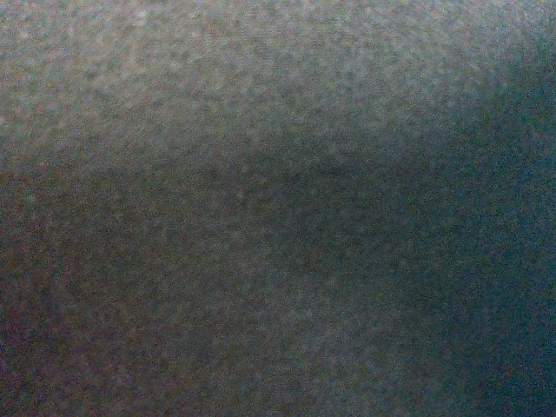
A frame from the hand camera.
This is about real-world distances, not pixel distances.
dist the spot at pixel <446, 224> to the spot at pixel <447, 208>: 2 mm
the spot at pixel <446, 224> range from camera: 72 mm
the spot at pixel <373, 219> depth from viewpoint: 72 mm
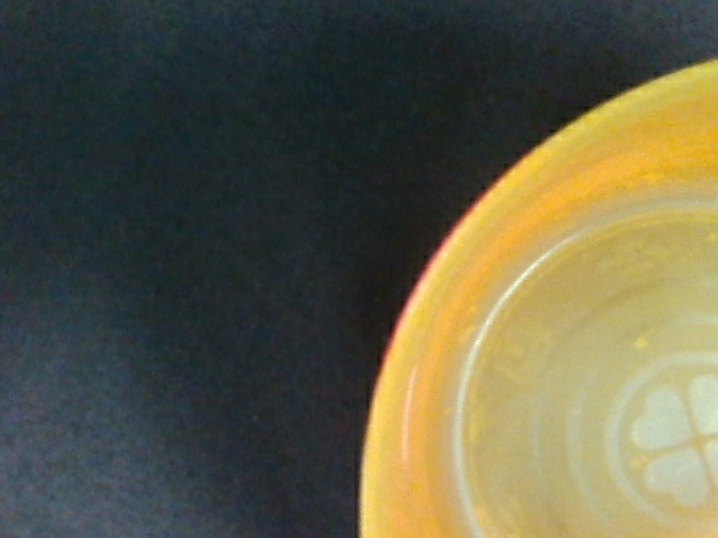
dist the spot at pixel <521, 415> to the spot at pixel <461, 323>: 21 mm
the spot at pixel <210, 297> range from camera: 166 mm
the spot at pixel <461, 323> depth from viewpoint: 154 mm
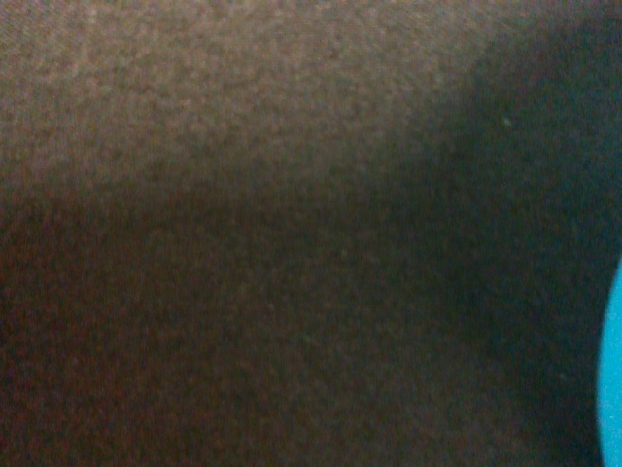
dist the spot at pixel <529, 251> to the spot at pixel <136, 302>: 56 mm
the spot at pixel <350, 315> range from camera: 84 mm
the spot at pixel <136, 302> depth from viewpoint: 84 mm
